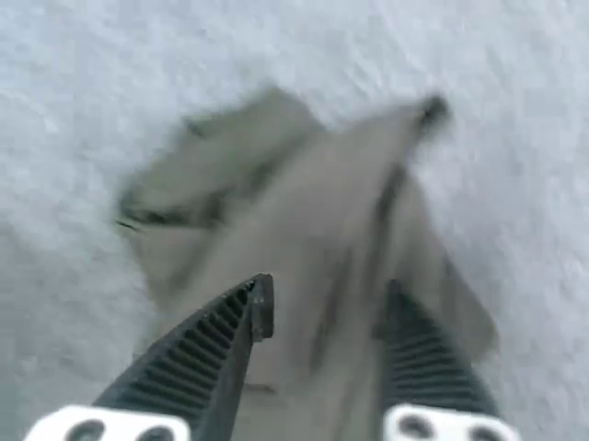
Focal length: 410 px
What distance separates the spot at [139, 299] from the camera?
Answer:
Approximately 19.5 cm
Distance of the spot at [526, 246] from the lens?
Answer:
Approximately 22.4 cm
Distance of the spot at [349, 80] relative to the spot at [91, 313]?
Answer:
Approximately 16.6 cm
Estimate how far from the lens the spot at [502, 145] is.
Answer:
Approximately 21.9 cm
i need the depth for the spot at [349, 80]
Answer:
Approximately 20.6 cm
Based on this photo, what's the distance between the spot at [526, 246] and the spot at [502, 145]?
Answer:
Approximately 5.6 cm
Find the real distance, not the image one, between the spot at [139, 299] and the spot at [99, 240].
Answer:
Approximately 3.3 cm
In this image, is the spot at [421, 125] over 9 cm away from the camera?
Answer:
Yes
